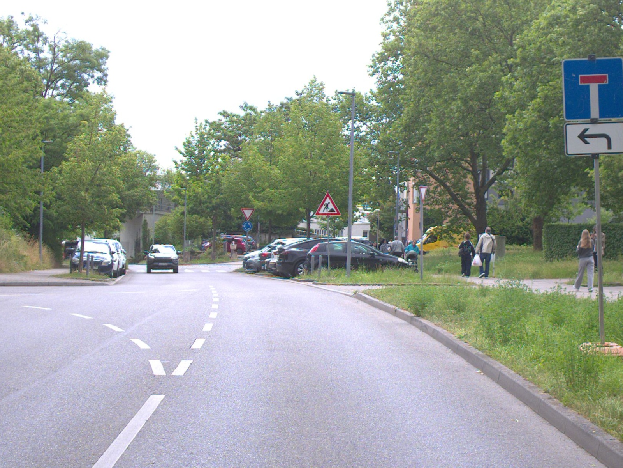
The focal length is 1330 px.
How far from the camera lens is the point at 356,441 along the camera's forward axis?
927cm

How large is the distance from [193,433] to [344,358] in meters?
5.66

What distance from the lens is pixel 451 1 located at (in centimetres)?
6957

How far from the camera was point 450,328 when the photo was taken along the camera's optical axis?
59.5 feet

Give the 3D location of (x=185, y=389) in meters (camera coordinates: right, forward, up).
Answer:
(-1.14, 12.07, -1.40)

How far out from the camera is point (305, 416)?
34.2 ft

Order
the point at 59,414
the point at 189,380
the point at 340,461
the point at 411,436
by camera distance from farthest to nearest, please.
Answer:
1. the point at 189,380
2. the point at 59,414
3. the point at 411,436
4. the point at 340,461

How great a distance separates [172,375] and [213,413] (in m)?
2.53

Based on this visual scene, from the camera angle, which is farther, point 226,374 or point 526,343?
point 526,343

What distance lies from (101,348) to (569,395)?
7.06 meters

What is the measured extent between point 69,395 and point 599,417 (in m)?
4.63

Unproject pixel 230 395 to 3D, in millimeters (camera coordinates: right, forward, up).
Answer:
(-714, 11729, -1404)

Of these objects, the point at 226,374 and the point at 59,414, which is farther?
the point at 226,374

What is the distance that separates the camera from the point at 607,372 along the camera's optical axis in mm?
10551

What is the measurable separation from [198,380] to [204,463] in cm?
431

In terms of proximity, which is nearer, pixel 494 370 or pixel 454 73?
pixel 494 370

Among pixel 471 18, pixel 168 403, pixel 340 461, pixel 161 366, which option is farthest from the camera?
pixel 471 18

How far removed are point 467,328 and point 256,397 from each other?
6.28m

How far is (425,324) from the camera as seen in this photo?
65.8 ft

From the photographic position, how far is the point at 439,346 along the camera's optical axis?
16808mm

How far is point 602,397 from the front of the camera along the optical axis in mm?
10105

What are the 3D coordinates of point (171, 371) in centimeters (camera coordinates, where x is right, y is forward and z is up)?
(-141, 1342, -137)

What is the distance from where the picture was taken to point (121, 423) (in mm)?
9868
